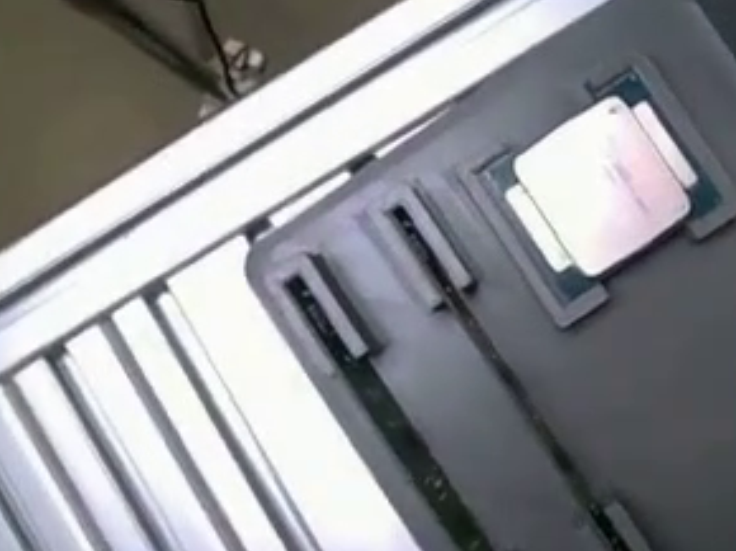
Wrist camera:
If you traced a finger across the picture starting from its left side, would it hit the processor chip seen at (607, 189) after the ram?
yes
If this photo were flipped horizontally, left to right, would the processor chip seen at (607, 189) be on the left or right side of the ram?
left
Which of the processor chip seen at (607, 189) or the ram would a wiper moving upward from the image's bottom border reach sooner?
the ram
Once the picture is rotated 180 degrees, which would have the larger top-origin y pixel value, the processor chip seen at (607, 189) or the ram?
the processor chip
